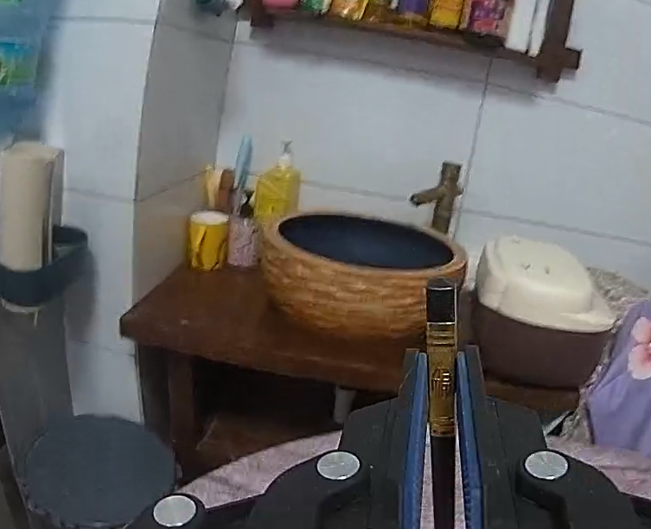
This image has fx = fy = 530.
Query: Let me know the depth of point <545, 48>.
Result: Around 101.0 centimeters
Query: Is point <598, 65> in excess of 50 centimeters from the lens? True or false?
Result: True
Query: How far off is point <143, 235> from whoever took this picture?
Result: Around 92.1 centimeters
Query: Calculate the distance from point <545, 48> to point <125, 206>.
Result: Around 90.4 centimeters
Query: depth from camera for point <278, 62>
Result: Around 114.8 centimeters
